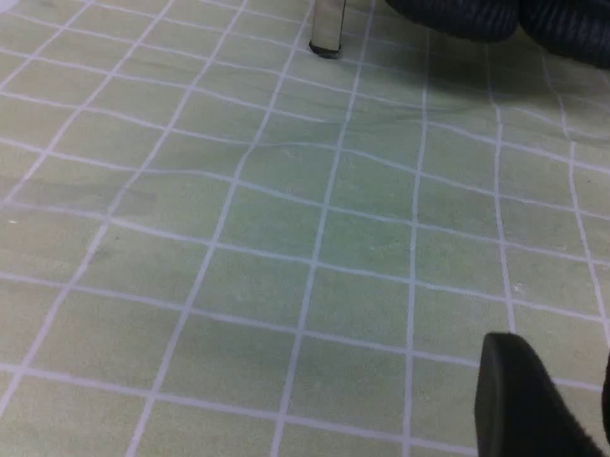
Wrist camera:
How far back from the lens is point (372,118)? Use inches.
~14.3 in
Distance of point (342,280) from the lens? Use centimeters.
~26.7 cm
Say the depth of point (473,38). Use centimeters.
~36.8 cm
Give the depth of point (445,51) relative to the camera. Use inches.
~17.3 in
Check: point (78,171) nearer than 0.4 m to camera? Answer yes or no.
yes
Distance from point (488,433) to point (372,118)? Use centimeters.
~28.6 cm
